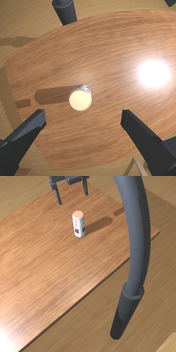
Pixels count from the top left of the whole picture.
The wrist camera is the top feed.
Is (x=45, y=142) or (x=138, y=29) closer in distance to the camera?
(x=138, y=29)

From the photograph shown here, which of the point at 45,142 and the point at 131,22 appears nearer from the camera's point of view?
the point at 131,22

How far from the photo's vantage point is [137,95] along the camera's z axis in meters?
0.35

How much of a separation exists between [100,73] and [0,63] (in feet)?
5.44

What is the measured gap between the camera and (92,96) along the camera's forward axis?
0.35 metres

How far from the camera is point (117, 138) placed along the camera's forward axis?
0.37 meters

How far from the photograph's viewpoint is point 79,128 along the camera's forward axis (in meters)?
0.36

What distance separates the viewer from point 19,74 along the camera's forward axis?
34.4 cm

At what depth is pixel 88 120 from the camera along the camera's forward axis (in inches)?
14.20

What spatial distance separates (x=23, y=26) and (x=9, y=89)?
967 mm

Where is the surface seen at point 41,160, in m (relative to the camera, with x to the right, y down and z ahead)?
(-0.794, 1.269, 1.286)

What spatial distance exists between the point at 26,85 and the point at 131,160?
182.3 cm

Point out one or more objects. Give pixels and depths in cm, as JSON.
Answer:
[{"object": "can", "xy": [80, 98], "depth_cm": 21.6}]

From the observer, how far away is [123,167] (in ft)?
4.24

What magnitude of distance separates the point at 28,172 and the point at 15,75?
6.850 feet

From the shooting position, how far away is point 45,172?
1.32 metres

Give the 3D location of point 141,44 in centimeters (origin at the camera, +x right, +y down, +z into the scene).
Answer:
(21.3, -16.9, 33.0)
